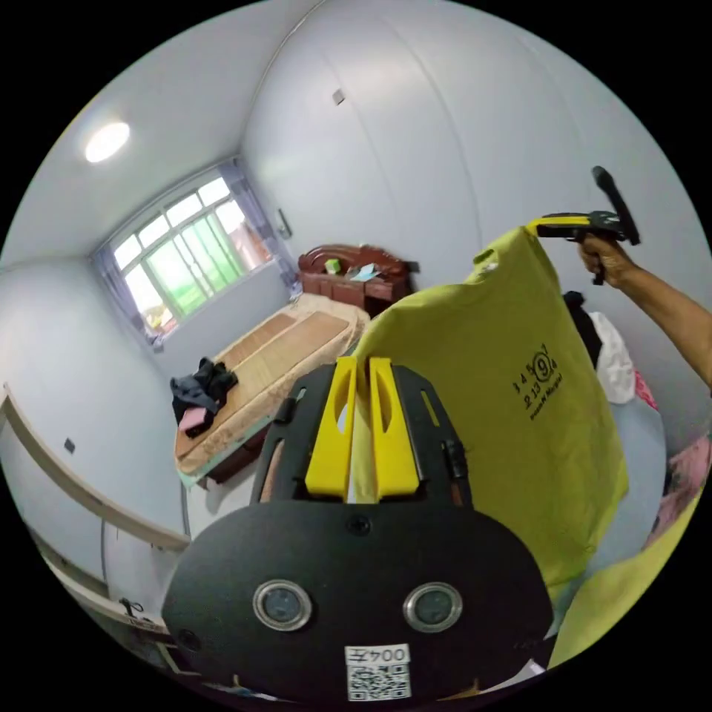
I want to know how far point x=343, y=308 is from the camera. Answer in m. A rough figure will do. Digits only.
2.1

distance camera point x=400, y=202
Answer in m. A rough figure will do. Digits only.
1.1

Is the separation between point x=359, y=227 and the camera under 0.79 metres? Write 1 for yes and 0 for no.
0

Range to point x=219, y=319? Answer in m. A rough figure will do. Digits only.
2.8

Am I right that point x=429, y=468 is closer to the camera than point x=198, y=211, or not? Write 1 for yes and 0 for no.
1

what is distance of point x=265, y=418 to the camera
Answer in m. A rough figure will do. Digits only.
1.5

